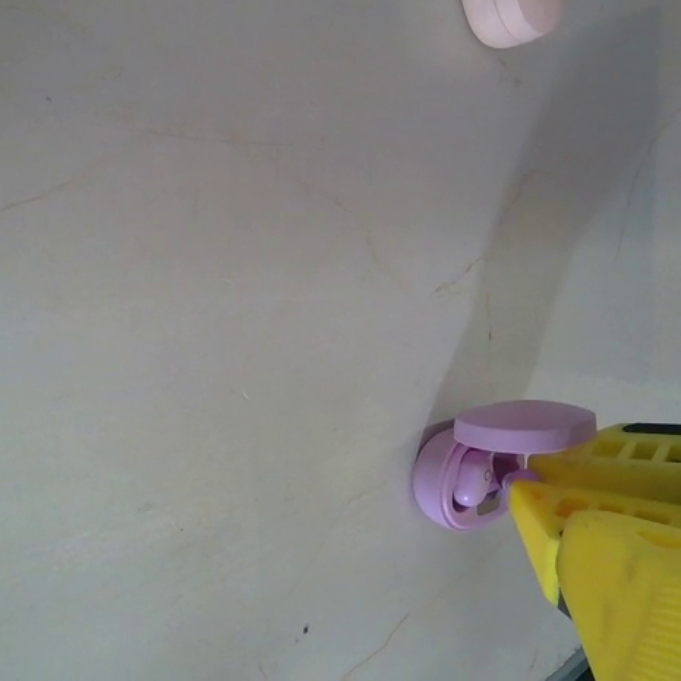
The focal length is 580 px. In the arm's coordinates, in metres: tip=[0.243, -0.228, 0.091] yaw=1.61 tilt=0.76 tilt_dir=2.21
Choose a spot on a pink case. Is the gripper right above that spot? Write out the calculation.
Pink case: pixel (508, 8)
Going straight down, the gripper lands at: (96, 451)
Gap right in the image: about 0.154 m
Gap up in the image: about 0.149 m
Image right, in the arm's axes = (cos(yaw), sin(yaw)) = (cos(1.61), sin(1.61)) = (-0.039, 0.999)
Image up, in the arm's axes = (-sin(yaw), cos(yaw)) = (-0.999, -0.039)
Move = gap right * image right + gap up * image up = 0.154 * (-0.039, 0.999) + 0.149 * (-0.999, -0.039) = (-0.155, 0.148) m
New position = tip + move = (0.243, -0.228) + (-0.155, 0.148) = (0.088, -0.080) m
Distance to move = sqrt((-0.155)^2 + 0.148^2) = 0.214 m
Lined up (within 0.02 m)? 0.214 >= 0.02, so no
